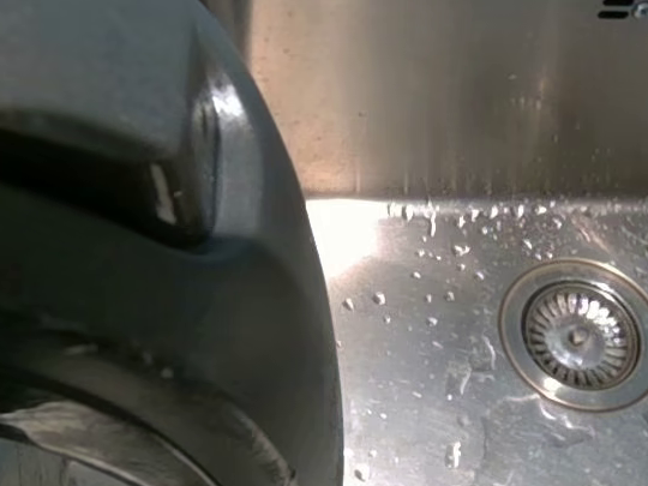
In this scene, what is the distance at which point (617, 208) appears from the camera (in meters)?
0.597

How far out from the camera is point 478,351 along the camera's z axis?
53.0 centimetres

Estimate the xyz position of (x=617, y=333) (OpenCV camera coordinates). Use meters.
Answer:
(0.207, 0.064, 0.545)

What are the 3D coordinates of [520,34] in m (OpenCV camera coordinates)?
(0.111, -0.117, 0.455)

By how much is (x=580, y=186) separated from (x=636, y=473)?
21.2cm

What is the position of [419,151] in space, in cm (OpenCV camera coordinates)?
(6.5, -6.1, 54.5)

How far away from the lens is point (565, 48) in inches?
18.36

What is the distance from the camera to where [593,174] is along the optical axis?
0.573m

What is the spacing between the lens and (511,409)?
507 mm

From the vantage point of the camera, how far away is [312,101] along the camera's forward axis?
0.497 m

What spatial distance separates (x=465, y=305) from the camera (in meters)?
0.548

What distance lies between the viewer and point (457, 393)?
0.511 meters

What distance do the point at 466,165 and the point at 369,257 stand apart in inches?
3.71

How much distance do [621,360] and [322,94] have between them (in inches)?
10.71

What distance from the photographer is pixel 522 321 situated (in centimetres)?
54.6
